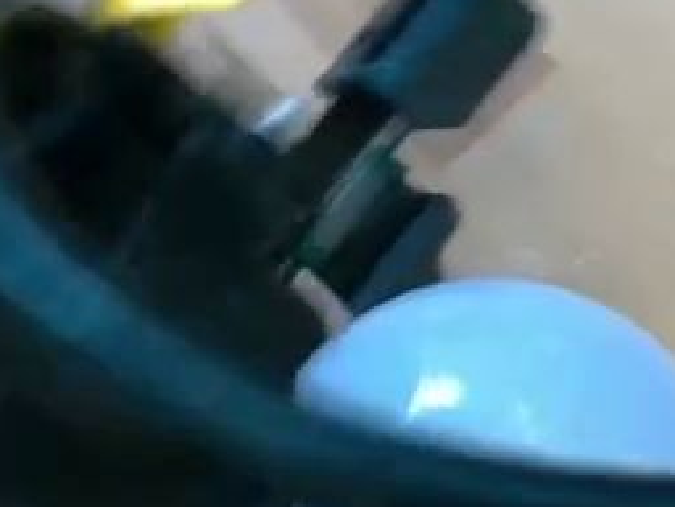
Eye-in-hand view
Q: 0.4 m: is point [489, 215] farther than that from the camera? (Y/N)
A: N.
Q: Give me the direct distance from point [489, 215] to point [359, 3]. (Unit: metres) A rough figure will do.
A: 0.07 m.
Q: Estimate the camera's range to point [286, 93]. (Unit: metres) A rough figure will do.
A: 0.24 m.
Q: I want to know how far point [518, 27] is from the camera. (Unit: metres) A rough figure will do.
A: 0.16 m.
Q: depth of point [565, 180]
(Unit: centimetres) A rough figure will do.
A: 22 cm.
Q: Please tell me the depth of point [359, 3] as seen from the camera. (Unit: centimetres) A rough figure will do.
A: 24 cm.
